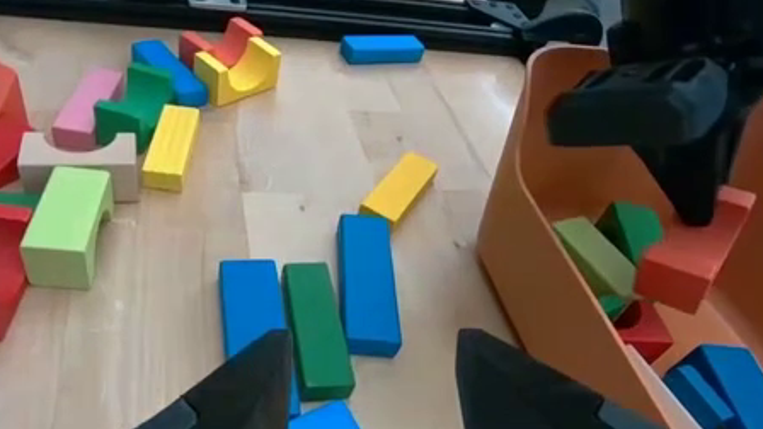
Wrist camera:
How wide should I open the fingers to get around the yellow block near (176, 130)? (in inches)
1.0 inches
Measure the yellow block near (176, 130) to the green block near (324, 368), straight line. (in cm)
18.6 centimetres
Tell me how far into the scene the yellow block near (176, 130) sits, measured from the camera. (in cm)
34.7 centimetres
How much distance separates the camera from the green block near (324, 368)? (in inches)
9.9 inches
